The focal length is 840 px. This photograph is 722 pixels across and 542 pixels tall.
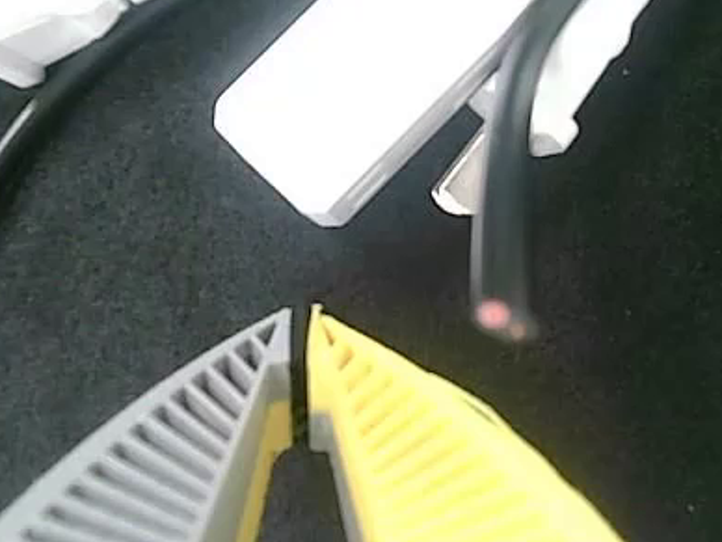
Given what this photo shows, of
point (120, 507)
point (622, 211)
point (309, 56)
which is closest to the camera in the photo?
point (120, 507)

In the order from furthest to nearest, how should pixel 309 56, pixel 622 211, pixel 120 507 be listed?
1. pixel 622 211
2. pixel 309 56
3. pixel 120 507

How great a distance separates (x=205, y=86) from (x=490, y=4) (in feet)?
0.17

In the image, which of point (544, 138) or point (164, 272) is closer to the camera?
point (544, 138)

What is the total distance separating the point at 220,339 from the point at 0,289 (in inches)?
1.45

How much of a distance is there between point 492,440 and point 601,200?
0.05 meters

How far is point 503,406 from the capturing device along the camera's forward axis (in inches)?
5.41

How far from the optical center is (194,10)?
13.7 cm

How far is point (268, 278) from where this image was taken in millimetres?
137

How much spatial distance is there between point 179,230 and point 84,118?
2.5 centimetres

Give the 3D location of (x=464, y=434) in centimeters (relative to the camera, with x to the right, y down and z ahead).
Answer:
(1.2, 1.9, 10.0)

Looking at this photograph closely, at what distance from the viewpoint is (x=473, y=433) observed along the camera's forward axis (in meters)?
0.10

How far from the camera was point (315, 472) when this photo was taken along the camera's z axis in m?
0.14

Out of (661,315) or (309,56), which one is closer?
(309,56)

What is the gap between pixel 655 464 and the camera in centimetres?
13.7

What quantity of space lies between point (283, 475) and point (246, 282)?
31 mm

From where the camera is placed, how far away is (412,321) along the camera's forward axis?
137mm

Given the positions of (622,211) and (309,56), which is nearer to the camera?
(309,56)

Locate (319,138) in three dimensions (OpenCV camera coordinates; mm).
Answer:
(-5, -17, 109)

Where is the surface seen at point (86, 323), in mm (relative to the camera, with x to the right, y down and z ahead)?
(-44, 8, 138)

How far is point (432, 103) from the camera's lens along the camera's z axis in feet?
0.36

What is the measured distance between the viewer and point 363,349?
0.12 metres
